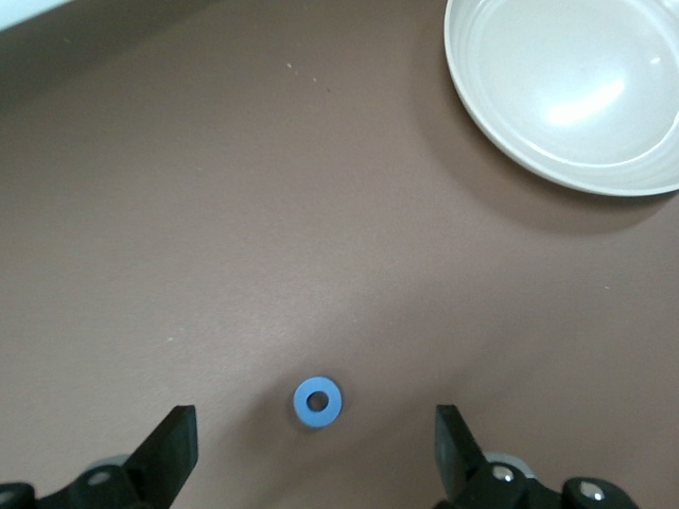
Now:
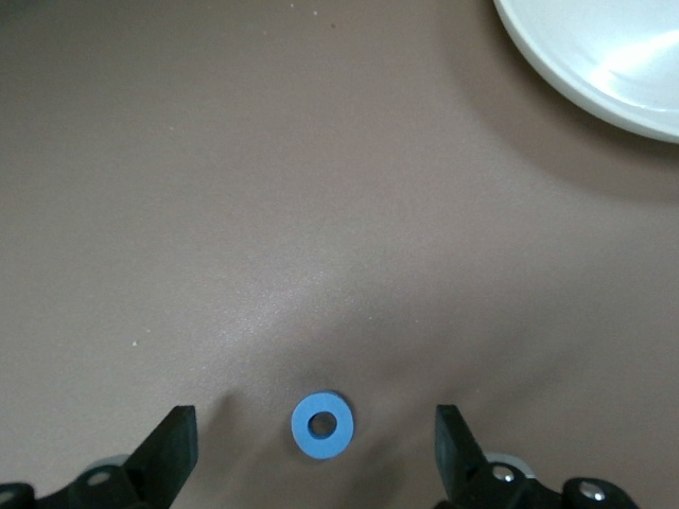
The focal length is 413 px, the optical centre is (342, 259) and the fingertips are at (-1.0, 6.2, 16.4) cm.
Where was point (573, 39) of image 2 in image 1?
[514, 107]
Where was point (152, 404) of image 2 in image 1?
[184, 386]
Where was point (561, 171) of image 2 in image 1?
[503, 208]
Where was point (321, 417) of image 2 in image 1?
[317, 396]
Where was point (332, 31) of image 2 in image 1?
[328, 94]
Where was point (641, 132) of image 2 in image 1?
[558, 182]
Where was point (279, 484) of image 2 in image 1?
[283, 447]
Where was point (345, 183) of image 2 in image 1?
[336, 215]
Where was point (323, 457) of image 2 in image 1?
[318, 426]
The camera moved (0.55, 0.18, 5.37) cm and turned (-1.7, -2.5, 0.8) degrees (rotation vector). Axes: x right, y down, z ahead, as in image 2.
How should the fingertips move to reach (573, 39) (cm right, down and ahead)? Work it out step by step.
In image 1: (514, 107)
Lens distortion: small
Without the rotation = (514, 107) rotated by (1.7, 2.5, -0.8) degrees = (535, 87)
Disparity in y = 87 − 39 = 48 px
Pixels from centre = 87 − 259 = -172 px
Depth = (focal length × move down − pixels from centre × move ahead) / disparity = (413 × 0.18 − (-172) × 5.37) / 48 = (74.34 − (-923.64)) / 48 = 997.98 / 48 = 20.8 cm
Right of the camera ≈ 11.8 cm
Down from the camera ≈ -11.2 cm
Offset = (right, down, depth) − fingertips = (11.8, -11.2, 20.8) − (-1.0, 6.2, 16.4) = (12.8, -17.4, 4.4) cm
Would closing now pinch that exact spot? no
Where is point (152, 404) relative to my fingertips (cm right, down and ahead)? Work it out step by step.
In image 1: (184, 386)
Lens distortion: small
Without the rotation = (184, 386) rotated by (1.7, 2.5, -0.8) degrees = (207, 373)
Disparity in x = 207 − 152 = 55 px
Pixels from centre = 207 − 342 = -135 px
Depth = (focal length × move right − pixels from centre × move ahead) / disparity = (413 × 0.55 − (-135) × 5.37) / 55 = (227.15 − (-724.95)) / 55 = 952.1 / 55 = 17.3 cm
Right of the camera ≈ -8.1 cm
Down from the camera ≈ 6.2 cm
Offset = (right, down, depth) − fingertips = (-8.1, 6.2, 17.3) − (-1.0, 6.2, 16.4) = (-7.1, 0.0, 0.9) cm
Would closing now pinch that exact spot? no
